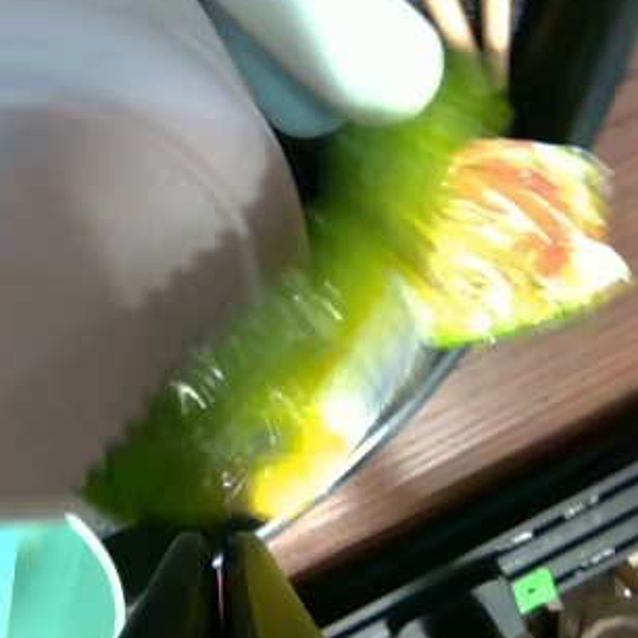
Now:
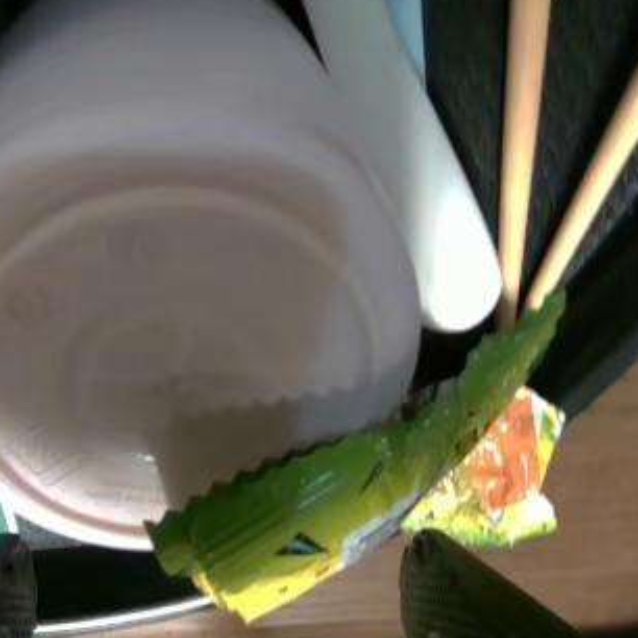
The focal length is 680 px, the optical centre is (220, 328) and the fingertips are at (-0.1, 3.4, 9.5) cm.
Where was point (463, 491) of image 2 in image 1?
[510, 273]
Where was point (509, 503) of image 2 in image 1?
[562, 265]
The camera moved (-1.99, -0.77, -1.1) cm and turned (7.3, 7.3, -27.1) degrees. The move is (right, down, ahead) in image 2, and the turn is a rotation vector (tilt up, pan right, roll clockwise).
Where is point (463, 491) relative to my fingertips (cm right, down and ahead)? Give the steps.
Match in image 1: (510, 273)
Lens distortion: small
Corrected for the turn = (510, 273) rotated by (-7.3, -7.3, 27.1) degrees = (391, 471)
Parallax in x = 391 − 463 = -72 px
Pixels from centre = 391 − 220 = 171 px
Depth = (focal length × move right − pixels from centre × move ahead) ÷ parallax = (680 × (-1.99) − 171 × (-1.1)) ÷ (-72) = (-1353.2 − (-188.1)) ÷ (-72) = -1165.1 ÷ (-72) = 16.2 cm
Right of the camera = (x − centre x) × depth ÷ focal length = (463 − 220) × 16.2 ÷ 680 = 5.8 cm
Down from the camera = (y − centre y) × depth ÷ focal length = (491 − 328) × 16.2 ÷ 680 = 3.9 cm
From the fingertips = (right, down, depth) − fingertips = (5.8, 3.9, 16.2) − (-0.1, 3.4, 9.5) = (5.9, 0.5, 6.7) cm
Between the fingers? no
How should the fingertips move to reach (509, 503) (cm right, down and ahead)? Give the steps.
Match in image 1: (562, 265)
Lens distortion: small
Corrected for the turn = (562, 265) rotated by (-7.3, -7.3, 27.1) degrees = (437, 486)
Parallax in x = 437 − 509 = -72 px
Pixels from centre = 437 − 220 = 217 px
Depth = (focal length × move right − pixels from centre × move ahead) ÷ parallax = (680 × (-1.99) − 217 × (-1.1)) ÷ (-72) = (-1353.2 − (-238.7)) ÷ (-72) = -1114.5 ÷ (-72) = 15.5 cm
Right of the camera = (x − centre x) × depth ÷ focal length = (509 − 220) × 15.5 ÷ 680 = 6.6 cm
Down from the camera = (y − centre y) × depth ÷ focal length = (503 − 328) × 15.5 ÷ 680 = 4.0 cm
From the fingertips = (right, down, depth) − fingertips = (6.6, 4.0, 15.5) − (-0.1, 3.4, 9.5) = (6.7, 0.6, 6.0) cm
Between the fingers? no
